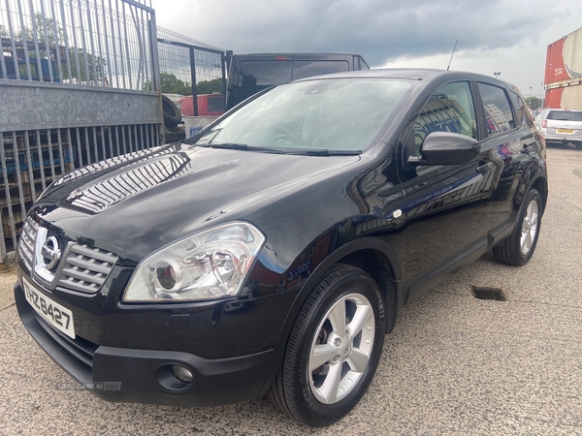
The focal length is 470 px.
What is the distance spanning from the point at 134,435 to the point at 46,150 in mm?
3291

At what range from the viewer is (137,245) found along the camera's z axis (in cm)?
173

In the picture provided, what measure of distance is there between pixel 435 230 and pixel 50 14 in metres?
3.95

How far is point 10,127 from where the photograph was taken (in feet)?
12.9

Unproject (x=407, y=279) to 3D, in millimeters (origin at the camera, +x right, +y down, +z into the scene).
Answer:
(628, 331, 2535)

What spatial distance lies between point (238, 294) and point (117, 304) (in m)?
0.44

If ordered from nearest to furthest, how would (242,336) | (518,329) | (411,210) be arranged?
1. (242,336)
2. (411,210)
3. (518,329)

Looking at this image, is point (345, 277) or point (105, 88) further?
point (105, 88)

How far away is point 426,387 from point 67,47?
14.2 feet

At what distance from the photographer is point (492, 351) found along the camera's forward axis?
279cm

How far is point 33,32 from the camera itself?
4148mm

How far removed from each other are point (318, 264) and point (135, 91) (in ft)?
14.6

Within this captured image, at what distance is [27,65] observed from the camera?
4105 mm

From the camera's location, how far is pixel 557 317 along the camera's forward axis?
128 inches

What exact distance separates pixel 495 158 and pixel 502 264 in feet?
4.43

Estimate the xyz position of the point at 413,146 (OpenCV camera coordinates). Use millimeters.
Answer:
(671, -390, 2578)

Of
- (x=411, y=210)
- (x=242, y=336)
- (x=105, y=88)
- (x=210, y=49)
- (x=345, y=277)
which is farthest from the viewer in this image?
(x=210, y=49)

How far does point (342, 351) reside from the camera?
83.4 inches

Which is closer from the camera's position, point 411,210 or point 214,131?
point 411,210

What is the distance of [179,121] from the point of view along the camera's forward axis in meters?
7.17

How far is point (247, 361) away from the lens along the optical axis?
1.74 metres

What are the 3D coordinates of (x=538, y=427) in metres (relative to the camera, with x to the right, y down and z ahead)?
(1.12, 0.95, 2.13)

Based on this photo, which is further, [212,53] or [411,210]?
[212,53]
